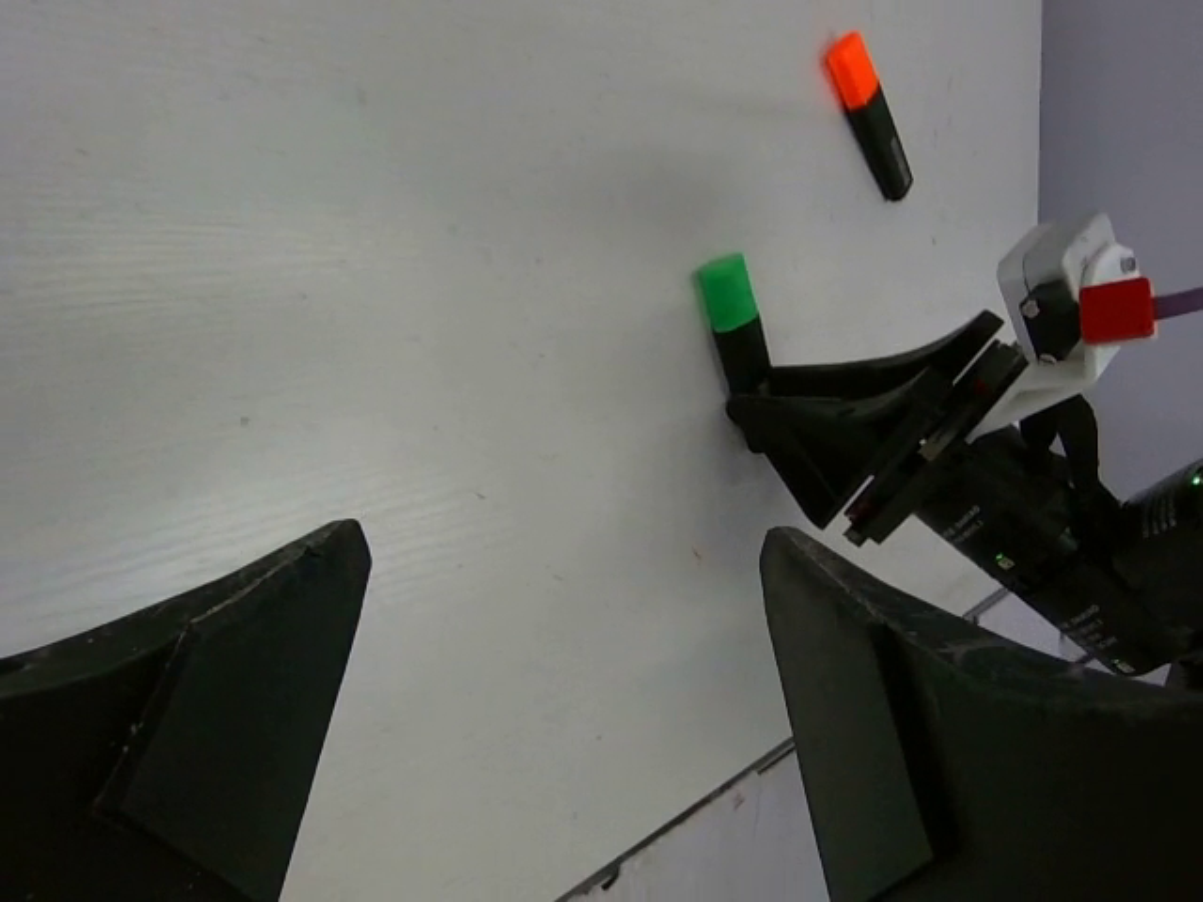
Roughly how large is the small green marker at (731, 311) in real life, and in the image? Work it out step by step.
Real span: about 7.1 cm
Edges: (717, 260), (753, 392)
Span in pixels = sqrt((753 - 717)^2 + (392 - 260)^2) = 137 px
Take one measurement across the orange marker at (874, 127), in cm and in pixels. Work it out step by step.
Real span: about 10.3 cm
Edges: (840, 40), (901, 196)
Span in pixels = sqrt((901 - 840)^2 + (196 - 40)^2) = 168 px
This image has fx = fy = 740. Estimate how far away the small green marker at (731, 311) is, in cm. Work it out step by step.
Distance from the camera = focal length * real span / span in pixels = 740 * 7.1 / 137 = 38.4 cm
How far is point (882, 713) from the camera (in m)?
0.088
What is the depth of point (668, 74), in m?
0.341
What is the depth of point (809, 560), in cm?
12.0
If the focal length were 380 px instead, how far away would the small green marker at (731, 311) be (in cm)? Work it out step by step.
Distance from the camera = focal length * real span / span in pixels = 380 * 7.1 / 137 = 19.7 cm
